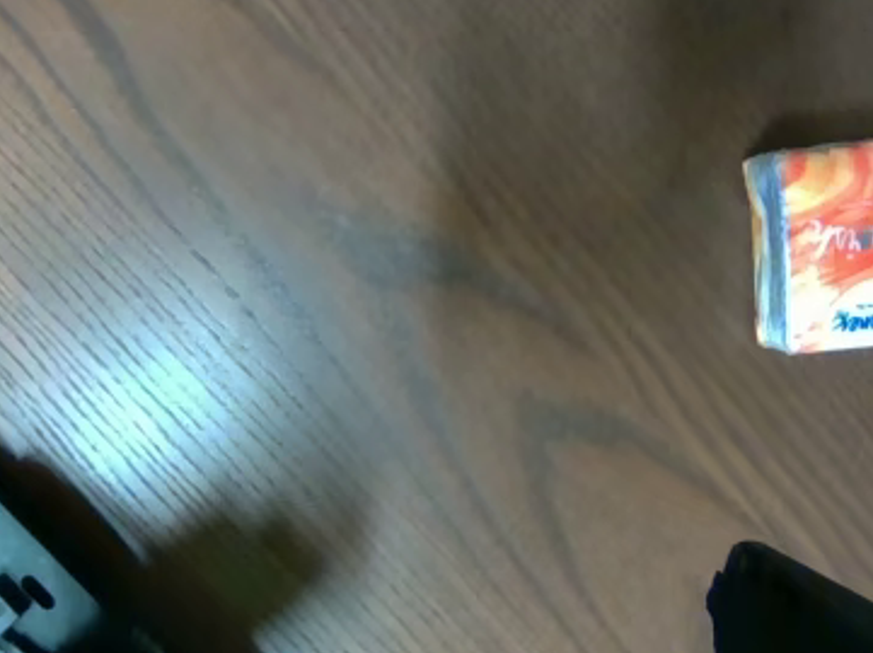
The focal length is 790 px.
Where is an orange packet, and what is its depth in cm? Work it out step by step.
Location: (835, 194)
Edges: (830, 149), (847, 347)
Size in the image = √((847 - 830)² + (347 - 149)²) = 199 px
Physical size ≈ 7.0 cm
Distance from the camera = focal length · physical size / size in the image = 790 · 7.0 / 199 = 27.8 cm
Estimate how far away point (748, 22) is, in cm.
29.8
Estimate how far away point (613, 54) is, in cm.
30.1
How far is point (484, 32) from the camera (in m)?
0.303
